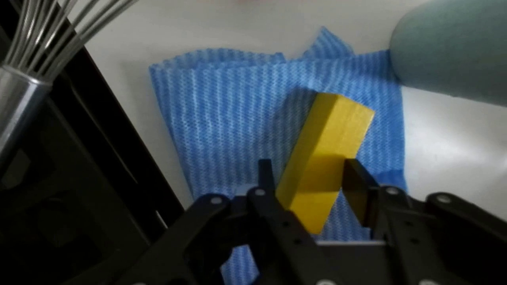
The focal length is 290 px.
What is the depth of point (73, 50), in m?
0.123
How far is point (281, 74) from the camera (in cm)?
16.5
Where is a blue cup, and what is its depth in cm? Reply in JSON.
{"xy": [455, 52], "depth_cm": 13.9}
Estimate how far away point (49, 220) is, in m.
0.161
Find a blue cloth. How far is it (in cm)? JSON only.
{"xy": [222, 126], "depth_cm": 16.8}
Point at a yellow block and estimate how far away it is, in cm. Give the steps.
Position in the image: (324, 158)
Edges: (292, 149), (342, 171)
Size in the image = sqrt((342 - 292)**2 + (171 - 149)**2) = 55 px
Actual size ~ 3.3 cm
Depth = focal length * actual size / size in the image = 290 * 3.3 / 55 = 17.4 cm
